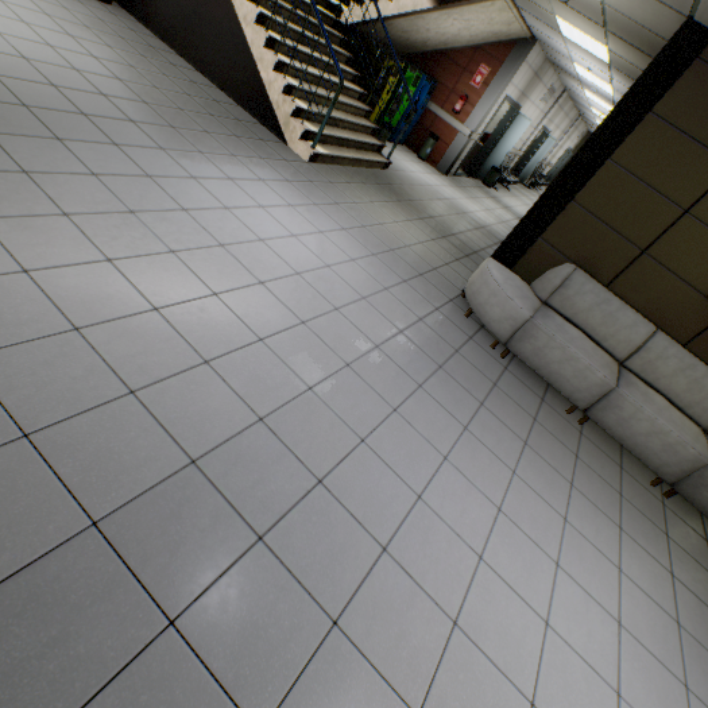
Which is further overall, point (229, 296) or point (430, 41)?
point (430, 41)

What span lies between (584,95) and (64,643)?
52.0 feet

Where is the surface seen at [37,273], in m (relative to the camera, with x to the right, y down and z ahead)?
(-1.84, -0.47, 2.46)

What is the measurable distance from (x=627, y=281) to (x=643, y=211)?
2.42ft

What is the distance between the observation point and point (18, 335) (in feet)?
6.99

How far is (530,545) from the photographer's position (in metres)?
2.97

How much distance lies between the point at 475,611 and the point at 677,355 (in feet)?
12.7

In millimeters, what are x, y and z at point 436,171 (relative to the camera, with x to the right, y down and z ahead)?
(2093, -4666, 11070)

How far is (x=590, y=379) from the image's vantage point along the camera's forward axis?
449 cm

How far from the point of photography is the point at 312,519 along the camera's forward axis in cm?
225

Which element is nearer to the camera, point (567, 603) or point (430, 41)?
point (567, 603)

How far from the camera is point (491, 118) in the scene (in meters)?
10.9

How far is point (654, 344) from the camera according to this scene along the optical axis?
4.72 metres

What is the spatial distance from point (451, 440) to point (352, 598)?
1569 millimetres

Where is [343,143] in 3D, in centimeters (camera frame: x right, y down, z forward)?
(-19, -356, 728)

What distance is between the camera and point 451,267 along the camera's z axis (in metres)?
6.28

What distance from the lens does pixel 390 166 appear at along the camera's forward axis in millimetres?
8904

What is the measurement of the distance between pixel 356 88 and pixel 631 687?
8939mm

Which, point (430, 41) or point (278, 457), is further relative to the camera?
point (430, 41)

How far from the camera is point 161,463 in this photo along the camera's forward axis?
2048mm

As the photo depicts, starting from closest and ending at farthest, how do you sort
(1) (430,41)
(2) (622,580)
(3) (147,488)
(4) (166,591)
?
(4) (166,591)
(3) (147,488)
(2) (622,580)
(1) (430,41)

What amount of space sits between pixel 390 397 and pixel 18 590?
2.41 metres

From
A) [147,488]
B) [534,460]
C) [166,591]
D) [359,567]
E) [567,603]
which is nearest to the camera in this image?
[166,591]
